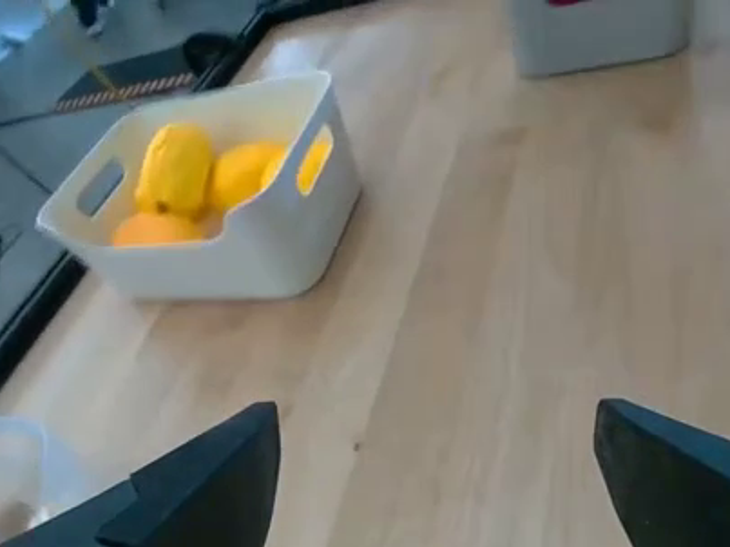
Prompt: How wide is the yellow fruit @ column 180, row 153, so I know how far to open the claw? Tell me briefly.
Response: Something like 1.7 in.

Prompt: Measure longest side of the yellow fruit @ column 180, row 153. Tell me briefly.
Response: About 2.6 in.

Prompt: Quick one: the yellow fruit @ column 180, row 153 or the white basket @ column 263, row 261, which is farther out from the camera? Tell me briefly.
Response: The yellow fruit lies farther out.

